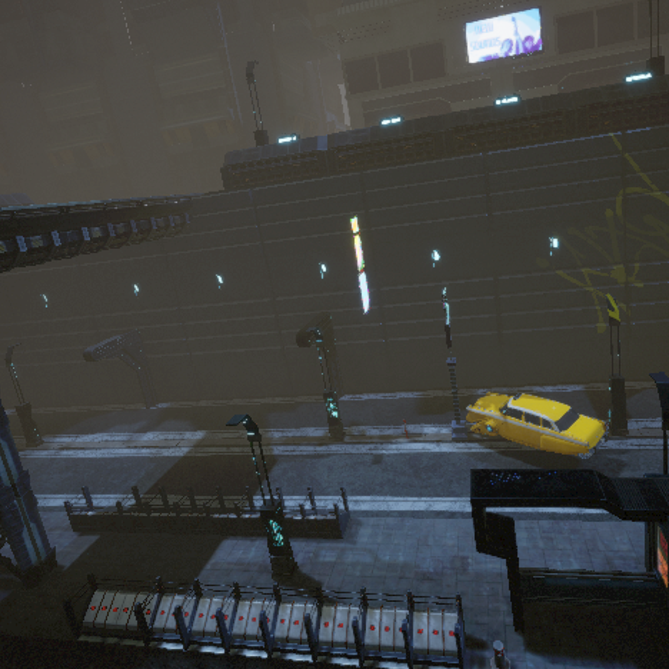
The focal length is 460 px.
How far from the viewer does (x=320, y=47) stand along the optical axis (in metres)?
40.5

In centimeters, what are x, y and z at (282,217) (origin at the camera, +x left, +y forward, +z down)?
(267, 2397, -621)

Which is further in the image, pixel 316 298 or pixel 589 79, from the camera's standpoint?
pixel 589 79

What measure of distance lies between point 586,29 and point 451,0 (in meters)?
10.1

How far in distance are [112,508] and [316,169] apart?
697 inches

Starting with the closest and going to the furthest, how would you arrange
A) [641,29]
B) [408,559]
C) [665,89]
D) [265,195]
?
1. [408,559]
2. [665,89]
3. [265,195]
4. [641,29]

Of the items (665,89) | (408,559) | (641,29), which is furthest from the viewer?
(641,29)

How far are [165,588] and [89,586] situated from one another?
2.46m

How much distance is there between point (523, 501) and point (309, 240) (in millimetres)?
17042

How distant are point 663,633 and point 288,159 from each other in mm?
23019

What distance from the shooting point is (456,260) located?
2223 cm

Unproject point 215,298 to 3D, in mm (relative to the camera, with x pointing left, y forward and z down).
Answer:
(6705, 27012, -2223)

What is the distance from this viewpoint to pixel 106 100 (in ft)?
133

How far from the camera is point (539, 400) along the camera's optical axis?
57.0ft

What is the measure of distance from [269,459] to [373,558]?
7935 millimetres

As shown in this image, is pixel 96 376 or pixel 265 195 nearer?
pixel 265 195

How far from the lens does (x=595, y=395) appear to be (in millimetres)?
21077

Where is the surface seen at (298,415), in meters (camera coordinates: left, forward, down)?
(1.80, 25.16, 4.14)

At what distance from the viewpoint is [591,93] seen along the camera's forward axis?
18.6 meters

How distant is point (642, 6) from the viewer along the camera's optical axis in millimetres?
27231

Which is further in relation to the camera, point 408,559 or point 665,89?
point 665,89

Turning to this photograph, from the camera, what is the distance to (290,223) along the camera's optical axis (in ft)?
78.5

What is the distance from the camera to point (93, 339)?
30.2 metres
